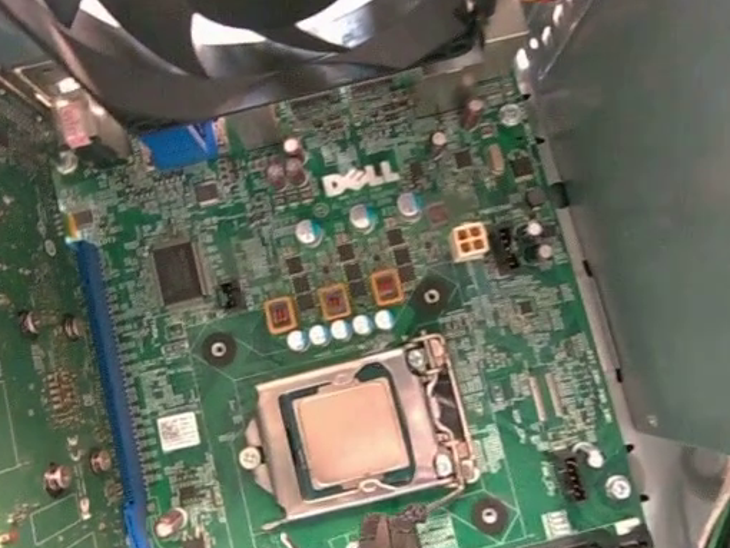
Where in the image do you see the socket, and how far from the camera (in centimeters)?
[443,431], 18.6 centimeters

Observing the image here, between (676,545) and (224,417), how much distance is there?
0.161 m

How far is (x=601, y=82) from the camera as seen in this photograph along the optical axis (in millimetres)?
169

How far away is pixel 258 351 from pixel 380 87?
0.103m

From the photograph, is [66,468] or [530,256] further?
[530,256]

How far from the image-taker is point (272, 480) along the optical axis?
0.602ft

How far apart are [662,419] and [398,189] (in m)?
0.113

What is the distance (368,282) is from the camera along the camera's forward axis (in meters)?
0.196

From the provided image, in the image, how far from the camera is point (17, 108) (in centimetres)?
17.2

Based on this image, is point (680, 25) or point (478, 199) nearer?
point (680, 25)

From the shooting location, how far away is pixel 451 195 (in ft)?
0.658

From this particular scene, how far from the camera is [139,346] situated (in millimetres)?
192

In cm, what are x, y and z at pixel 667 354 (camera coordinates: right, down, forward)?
(8.8, 2.3, 16.6)

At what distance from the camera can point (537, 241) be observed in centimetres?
19.7

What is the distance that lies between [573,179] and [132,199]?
155 millimetres

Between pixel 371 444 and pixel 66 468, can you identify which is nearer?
pixel 66 468

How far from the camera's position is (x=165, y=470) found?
186mm

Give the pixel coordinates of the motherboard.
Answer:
(251, 268)

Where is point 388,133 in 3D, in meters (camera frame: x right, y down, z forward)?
(0.008, -0.049, 0.204)
